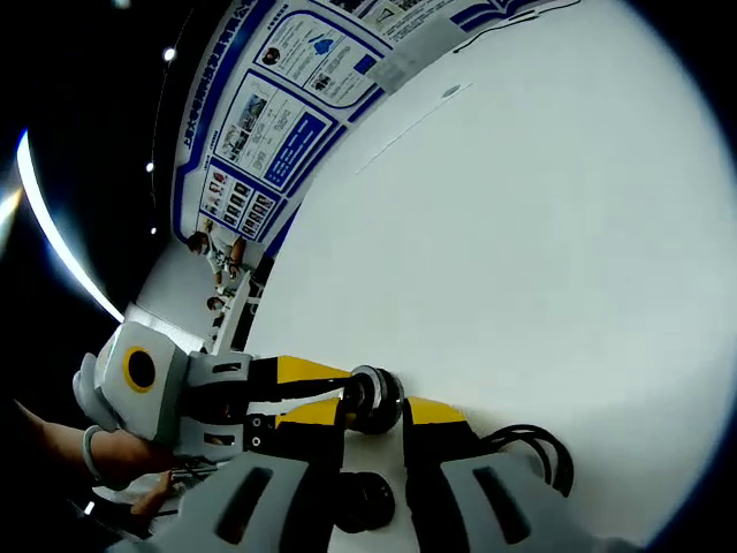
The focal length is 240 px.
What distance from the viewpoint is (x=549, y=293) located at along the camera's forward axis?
0.093m

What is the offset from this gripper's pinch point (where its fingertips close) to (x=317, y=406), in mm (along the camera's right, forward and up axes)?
(-28, -32, 10)

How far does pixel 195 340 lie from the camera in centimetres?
350.7

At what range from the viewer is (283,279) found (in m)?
0.530

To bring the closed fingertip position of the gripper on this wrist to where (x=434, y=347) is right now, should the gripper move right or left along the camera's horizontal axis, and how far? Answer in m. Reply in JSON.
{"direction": "right", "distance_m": 0.032}

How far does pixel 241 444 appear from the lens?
10.2 cm

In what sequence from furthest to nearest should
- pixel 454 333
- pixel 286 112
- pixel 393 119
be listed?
pixel 286 112 > pixel 393 119 > pixel 454 333

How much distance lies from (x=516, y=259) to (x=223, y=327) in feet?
7.776

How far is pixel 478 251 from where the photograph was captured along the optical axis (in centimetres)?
14.1

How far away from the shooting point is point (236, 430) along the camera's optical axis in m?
0.108

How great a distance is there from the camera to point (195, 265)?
146.53 inches

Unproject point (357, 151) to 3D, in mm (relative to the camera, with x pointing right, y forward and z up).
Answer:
(-42, 591, 360)

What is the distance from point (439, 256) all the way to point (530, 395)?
0.368 feet

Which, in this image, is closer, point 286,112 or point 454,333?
point 454,333

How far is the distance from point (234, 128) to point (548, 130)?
9.063 feet

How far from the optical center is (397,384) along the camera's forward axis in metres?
0.135

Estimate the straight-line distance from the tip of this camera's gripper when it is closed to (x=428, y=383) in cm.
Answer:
2.8

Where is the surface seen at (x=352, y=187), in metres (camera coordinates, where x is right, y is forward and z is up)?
(-0.038, 0.435, 0.184)

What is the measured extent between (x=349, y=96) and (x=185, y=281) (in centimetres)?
410.6

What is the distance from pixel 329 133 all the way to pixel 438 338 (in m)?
2.357

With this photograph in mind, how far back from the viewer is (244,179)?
2.429m

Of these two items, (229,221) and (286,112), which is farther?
(229,221)

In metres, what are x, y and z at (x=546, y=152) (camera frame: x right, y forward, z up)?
(0.121, 0.120, 0.092)

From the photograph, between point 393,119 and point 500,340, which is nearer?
point 500,340

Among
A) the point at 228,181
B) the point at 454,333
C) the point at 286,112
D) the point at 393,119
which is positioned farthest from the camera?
the point at 228,181

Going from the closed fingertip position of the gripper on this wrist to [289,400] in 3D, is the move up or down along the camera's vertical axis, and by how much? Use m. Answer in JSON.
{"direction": "down", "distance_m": 0.071}

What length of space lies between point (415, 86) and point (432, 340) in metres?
0.741
